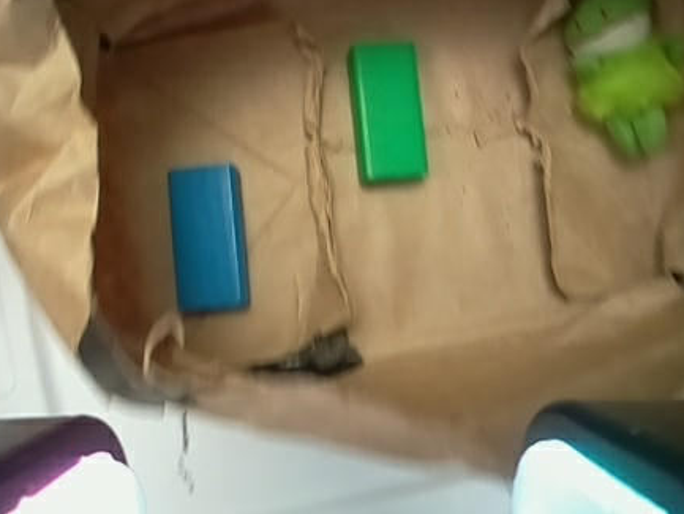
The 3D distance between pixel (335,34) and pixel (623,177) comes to 0.165m.
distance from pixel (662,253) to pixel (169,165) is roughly 0.256m
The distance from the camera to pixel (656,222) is 0.267m.
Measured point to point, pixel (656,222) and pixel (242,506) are 0.250m apart.
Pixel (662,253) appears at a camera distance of 0.266m.
